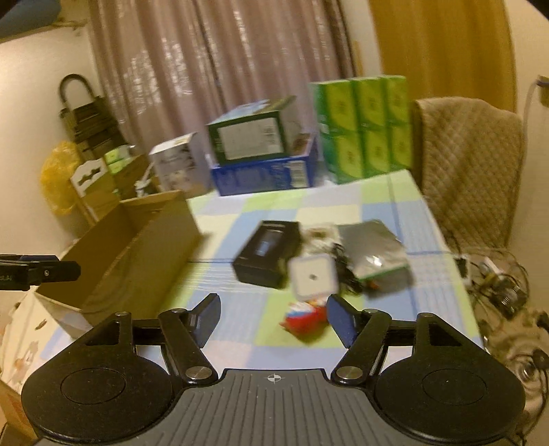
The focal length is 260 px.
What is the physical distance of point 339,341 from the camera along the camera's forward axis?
1.018 feet

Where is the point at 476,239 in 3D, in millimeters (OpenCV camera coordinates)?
(737, 7, 723)

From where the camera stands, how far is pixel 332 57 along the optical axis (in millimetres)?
1164

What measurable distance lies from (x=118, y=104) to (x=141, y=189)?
3.549 feet

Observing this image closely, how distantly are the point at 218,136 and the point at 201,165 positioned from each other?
156 millimetres

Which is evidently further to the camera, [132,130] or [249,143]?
[132,130]

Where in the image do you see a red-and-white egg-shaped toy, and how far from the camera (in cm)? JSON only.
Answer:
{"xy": [305, 317], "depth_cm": 30.7}

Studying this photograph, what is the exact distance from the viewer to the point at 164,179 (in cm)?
74.3

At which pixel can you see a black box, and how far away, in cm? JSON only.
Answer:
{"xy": [268, 254], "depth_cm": 42.2}

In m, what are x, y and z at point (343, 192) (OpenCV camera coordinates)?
(0.171, -0.110, 0.611)

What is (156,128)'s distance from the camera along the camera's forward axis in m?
1.697

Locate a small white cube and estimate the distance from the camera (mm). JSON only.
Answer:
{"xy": [312, 276], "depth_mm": 365}

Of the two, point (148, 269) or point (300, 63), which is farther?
point (300, 63)

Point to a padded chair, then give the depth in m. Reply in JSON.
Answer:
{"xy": [470, 172], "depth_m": 0.617}

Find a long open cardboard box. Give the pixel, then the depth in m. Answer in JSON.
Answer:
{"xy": [137, 247], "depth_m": 0.385}

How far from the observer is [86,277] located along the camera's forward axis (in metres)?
0.459

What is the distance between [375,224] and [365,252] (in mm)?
74

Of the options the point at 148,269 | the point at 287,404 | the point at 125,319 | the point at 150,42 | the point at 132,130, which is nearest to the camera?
the point at 287,404

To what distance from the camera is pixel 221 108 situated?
1513 millimetres

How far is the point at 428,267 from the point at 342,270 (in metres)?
0.150

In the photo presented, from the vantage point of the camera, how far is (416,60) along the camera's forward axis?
523 mm

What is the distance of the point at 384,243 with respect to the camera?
0.356 m

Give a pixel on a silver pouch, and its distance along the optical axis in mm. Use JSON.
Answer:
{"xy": [374, 247], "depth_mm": 356}
